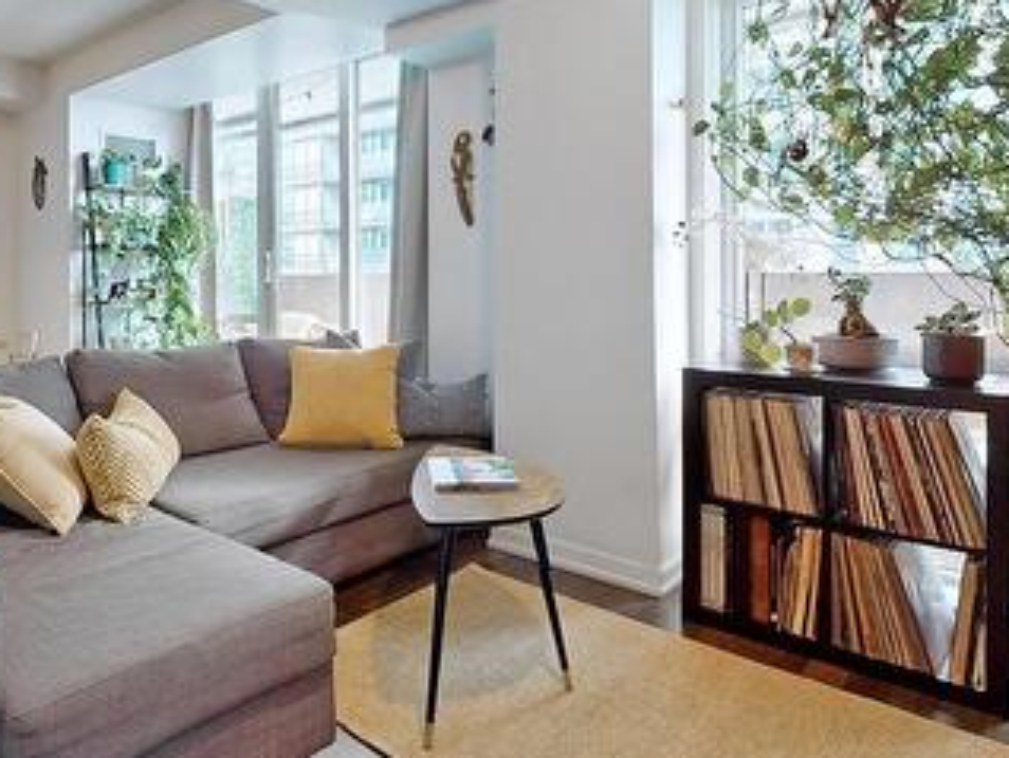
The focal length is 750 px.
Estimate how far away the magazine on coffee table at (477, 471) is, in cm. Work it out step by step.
Endpoints: (426, 472), (515, 470)
True span: about 25.3 cm
Span in the image = sqrt((515 - 426)^2 + (472 - 470)^2) = 89 px
Depth = focal length * true span / span in the image = 750 * 25.3 / 89 = 213.2 cm
